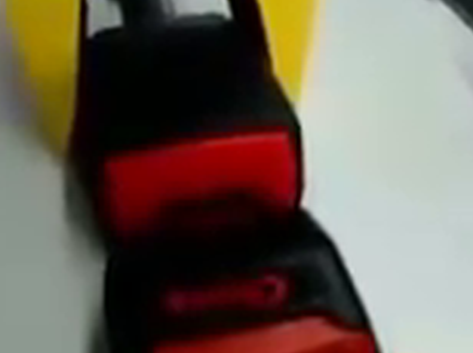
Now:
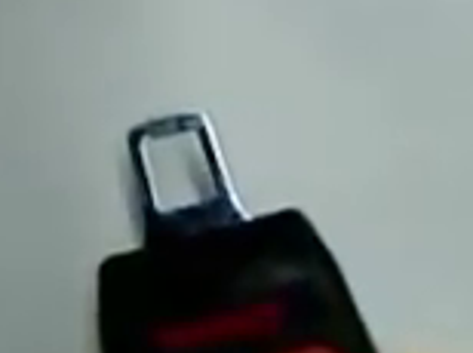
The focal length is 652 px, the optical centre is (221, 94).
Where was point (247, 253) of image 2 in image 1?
moved
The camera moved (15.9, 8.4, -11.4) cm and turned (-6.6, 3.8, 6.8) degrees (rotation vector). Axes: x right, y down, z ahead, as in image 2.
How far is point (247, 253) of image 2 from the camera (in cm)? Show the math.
In image 1: it moved, so can't triangulate
Estimated depth ≈ 12.3 cm
